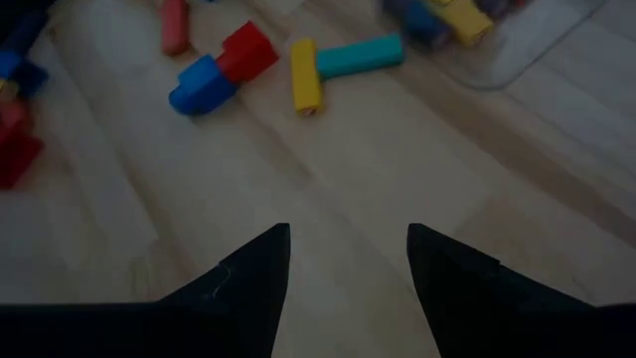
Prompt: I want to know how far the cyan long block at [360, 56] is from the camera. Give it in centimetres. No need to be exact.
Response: Looks like 28 centimetres.

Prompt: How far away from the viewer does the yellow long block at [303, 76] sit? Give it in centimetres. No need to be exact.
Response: About 29 centimetres.

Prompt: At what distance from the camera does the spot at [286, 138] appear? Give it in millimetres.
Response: Around 292 millimetres.

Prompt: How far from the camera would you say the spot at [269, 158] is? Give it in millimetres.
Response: It's roughly 289 millimetres from the lens.

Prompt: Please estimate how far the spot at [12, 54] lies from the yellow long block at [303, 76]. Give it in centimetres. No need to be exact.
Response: ~37 centimetres

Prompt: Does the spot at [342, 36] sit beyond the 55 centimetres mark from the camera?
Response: No

